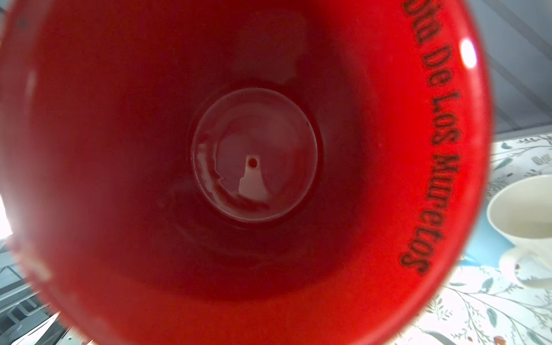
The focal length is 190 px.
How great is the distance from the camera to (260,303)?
0.232 ft

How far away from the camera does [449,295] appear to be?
0.313 metres

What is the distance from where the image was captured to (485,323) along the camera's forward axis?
0.859 feet

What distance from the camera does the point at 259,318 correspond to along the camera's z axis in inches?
2.51

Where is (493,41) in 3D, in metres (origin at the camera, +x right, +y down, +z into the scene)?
(0.389, -0.202, 0.331)

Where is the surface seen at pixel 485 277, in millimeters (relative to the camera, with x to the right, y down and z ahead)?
(330, 153, 291)

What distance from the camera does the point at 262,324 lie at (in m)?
0.060

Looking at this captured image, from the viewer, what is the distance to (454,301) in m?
0.303

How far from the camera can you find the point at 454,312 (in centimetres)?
29.4

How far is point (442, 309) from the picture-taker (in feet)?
1.013

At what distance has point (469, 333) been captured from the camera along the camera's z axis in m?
0.268
